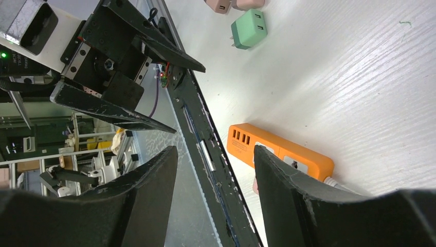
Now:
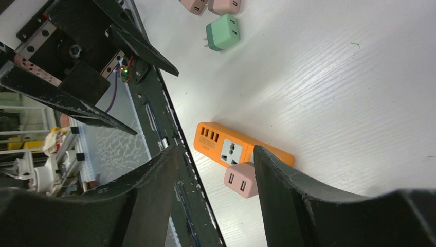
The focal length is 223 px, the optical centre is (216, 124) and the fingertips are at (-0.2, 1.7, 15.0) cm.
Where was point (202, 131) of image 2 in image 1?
[234, 134]
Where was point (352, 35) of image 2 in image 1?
[400, 12]
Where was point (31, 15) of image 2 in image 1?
[69, 39]
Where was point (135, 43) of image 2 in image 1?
[160, 47]
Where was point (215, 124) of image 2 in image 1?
[247, 126]
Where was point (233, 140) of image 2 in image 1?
[264, 142]
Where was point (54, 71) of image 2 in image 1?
[95, 85]
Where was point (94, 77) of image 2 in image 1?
[129, 85]
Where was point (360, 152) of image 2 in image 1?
[417, 156]
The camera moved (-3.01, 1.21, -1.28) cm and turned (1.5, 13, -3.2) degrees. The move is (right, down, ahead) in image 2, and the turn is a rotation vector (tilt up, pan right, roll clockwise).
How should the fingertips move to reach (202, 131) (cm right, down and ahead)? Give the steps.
Same point in image 1: (234, 134)
Lens distortion: small
Without the rotation = (234, 134) rotated by (-1.5, -13, 3.2) degrees = (182, 140)
Shift in x = 182 - 202 = -20 px
Pixels from centre = 182 - 216 = -34 px
Depth = (focal length * move right - pixels from centre * move ahead) / shift = (223 * (-3.01) - (-34) * (-1.28)) / (-20) = (-671.23 - 43.52) / (-20) = -714.75 / (-20) = 35.7 cm
Right of the camera = (x - centre x) * depth / focal length = (202 - 216) * 35.7 / 223 = -2.2 cm
Down from the camera = (y - centre y) * depth / focal length = (131 - 124) * 35.7 / 223 = 1.1 cm
Offset = (right, down, depth) - fingertips = (-2.2, 1.1, 35.7) - (-0.2, 1.7, 15.0) = (-2.0, -0.6, 20.7) cm
Would closing now pinch that exact spot? no
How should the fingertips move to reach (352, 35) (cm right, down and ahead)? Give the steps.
Same point in image 1: (400, 12)
Lens distortion: small
Without the rotation = (400, 12) rotated by (-1.5, -13, 3.2) degrees = (331, 42)
Shift in x = 331 - 352 = -21 px
Pixels from centre = 331 - 216 = 115 px
Depth = (focal length * move right - pixels from centre * move ahead) / shift = (223 * (-3.01) - 115 * (-1.28)) / (-21) = (-671.23 - (-147.2)) / (-21) = -524.03 / (-21) = 25.0 cm
Right of the camera ≈ 15.4 cm
Down from the camera ≈ -10.0 cm
Offset = (right, down, depth) - fingertips = (15.4, -10.0, 25.0) - (-0.2, 1.7, 15.0) = (15.6, -11.7, 10.0) cm
Would closing now pinch that exact spot? no
